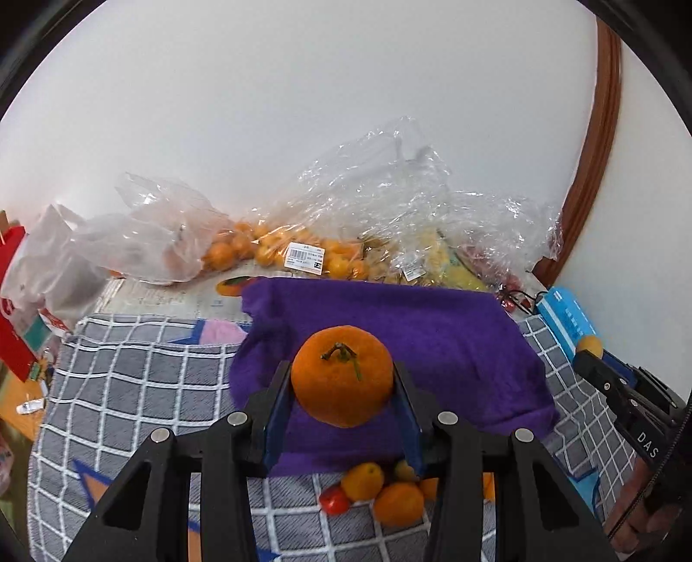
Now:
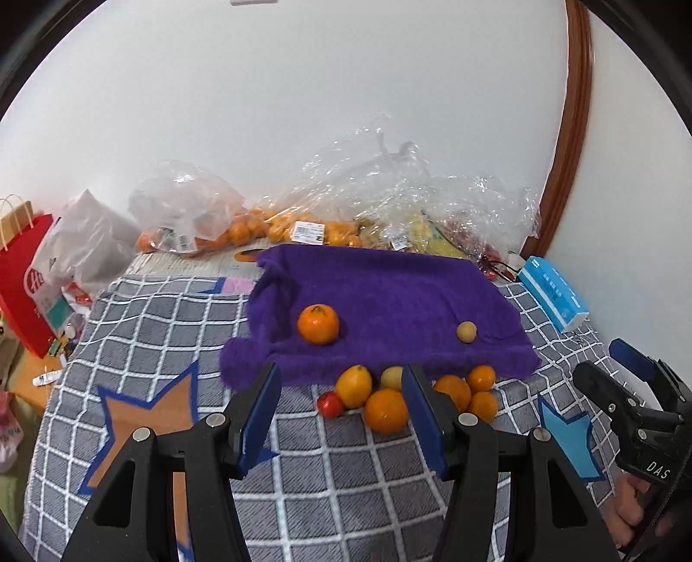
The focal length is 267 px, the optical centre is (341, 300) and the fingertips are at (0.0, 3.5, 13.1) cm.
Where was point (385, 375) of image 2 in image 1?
[399, 468]
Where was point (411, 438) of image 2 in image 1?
[423, 525]
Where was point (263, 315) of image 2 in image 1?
[249, 382]
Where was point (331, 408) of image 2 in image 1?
[337, 508]
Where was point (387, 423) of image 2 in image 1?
[399, 518]
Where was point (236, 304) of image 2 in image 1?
[218, 360]
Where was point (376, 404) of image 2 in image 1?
[388, 499]
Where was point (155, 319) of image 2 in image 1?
[124, 380]
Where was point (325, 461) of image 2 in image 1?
[330, 559]
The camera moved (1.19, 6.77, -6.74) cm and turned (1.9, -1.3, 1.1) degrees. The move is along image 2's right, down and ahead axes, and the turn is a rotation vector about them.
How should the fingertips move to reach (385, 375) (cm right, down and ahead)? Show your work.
In image 1: (399, 468)
Lens distortion: too large to triangulate
Depth ≈ 23.9 cm
Right of the camera ≈ 4.1 cm
Down from the camera ≈ 7.0 cm
Offset = (right, down, depth) − fingertips = (4.1, 7.0, 23.9) − (0.0, 3.5, 13.1) = (4.1, 3.5, 10.8) cm
Between the fingers? no
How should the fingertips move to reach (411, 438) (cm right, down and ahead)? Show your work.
In image 1: (423, 525)
Lens distortion: too large to triangulate
Depth ≈ 21.4 cm
Right of the camera ≈ 6.4 cm
Down from the camera ≈ 12.6 cm
Offset = (right, down, depth) − fingertips = (6.4, 12.6, 21.4) − (0.0, 3.5, 13.1) = (6.4, 9.1, 8.3) cm
Between the fingers? no
